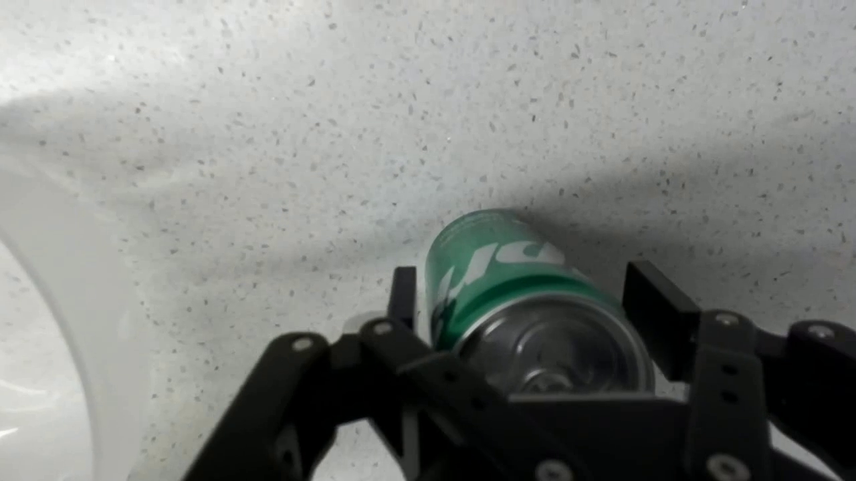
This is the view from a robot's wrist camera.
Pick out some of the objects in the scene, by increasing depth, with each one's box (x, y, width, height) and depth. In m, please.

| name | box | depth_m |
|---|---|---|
| green soda can | [425, 210, 229, 183] | 0.128 |
| white plastic bowl | [0, 167, 149, 314] | 0.228 |

